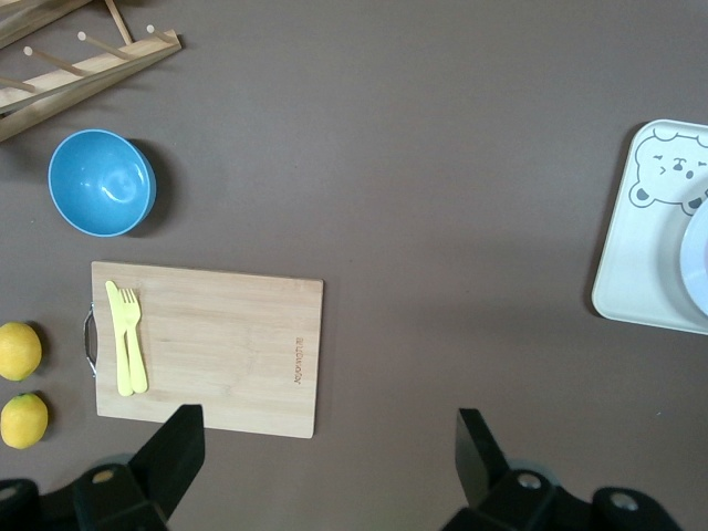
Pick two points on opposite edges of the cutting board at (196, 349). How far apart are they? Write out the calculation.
Physical span ≈ 32.2 cm
Edge pixels: (98, 341), (317, 359)
Span in the image = √((317 - 98)² + (359 - 341)²) = 220 px
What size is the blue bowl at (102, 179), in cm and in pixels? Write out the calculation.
Physical span ≈ 13.0 cm
Edge pixels: (64, 218), (135, 148)
Span in the image = √((135 - 64)² + (218 - 148)²) = 100 px
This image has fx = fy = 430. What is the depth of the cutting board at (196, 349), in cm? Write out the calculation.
Depth = focal length × physical span / span in the image = 430 × 32.2 / 220 = 62.9 cm
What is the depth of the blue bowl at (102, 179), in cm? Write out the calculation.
Depth = focal length × physical span / span in the image = 430 × 13.0 / 100 = 55.9 cm
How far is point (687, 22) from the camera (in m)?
0.526
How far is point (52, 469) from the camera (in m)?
0.675
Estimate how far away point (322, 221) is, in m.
0.587
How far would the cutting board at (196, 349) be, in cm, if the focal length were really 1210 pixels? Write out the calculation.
Depth = focal length × physical span / span in the image = 1210 × 32.2 / 220 = 177.1 cm
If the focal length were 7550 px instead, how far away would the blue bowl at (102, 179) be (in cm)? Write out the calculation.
Depth = focal length × physical span / span in the image = 7550 × 13.0 / 100 = 981.5 cm
